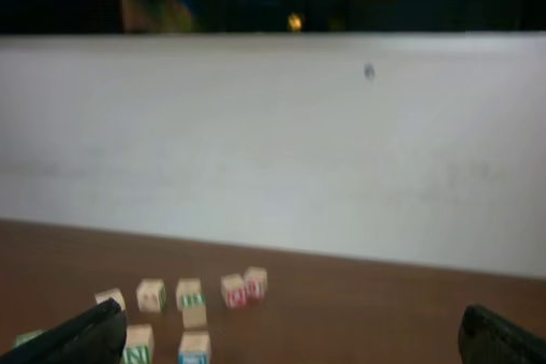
I want to point straight at the block located at (194, 345). In my camera view, up or down? down
If the gripper moves 30 cm in the direction it points, is it still short of the block located at (194, 345), or not? no
Would a move to the left bring the gripper in line with the block located at (194, 345)? yes
